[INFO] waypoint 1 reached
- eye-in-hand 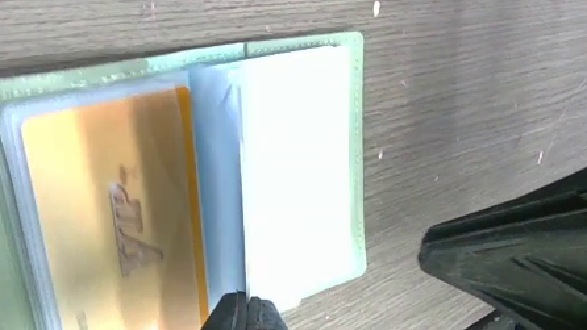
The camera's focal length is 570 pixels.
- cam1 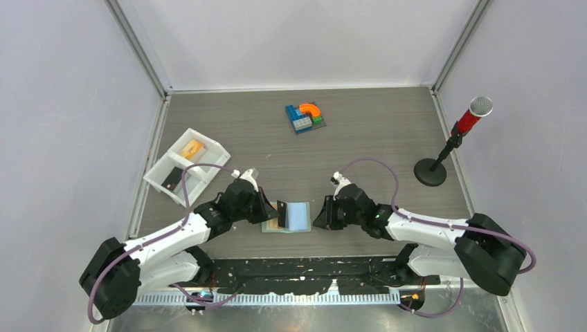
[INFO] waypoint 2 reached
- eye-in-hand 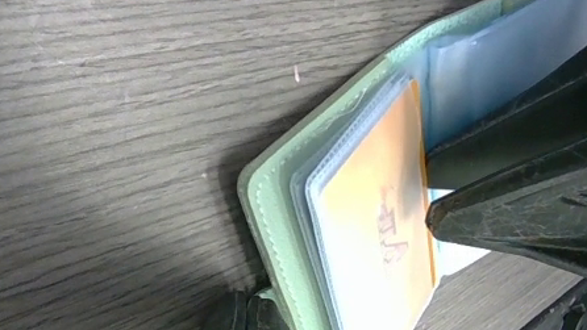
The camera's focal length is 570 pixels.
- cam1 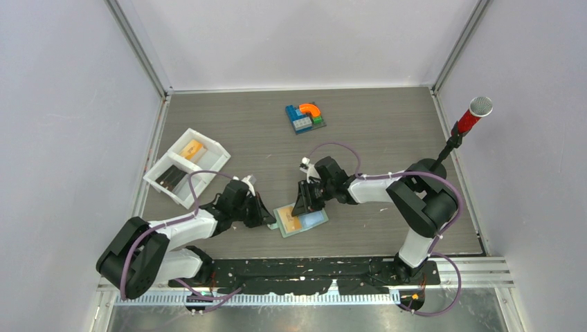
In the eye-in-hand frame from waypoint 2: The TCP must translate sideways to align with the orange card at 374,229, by 3.8 cm to the right.
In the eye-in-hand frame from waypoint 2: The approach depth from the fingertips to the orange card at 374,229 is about 2.5 cm.
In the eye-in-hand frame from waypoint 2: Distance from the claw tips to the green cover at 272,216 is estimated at 2.7 cm.
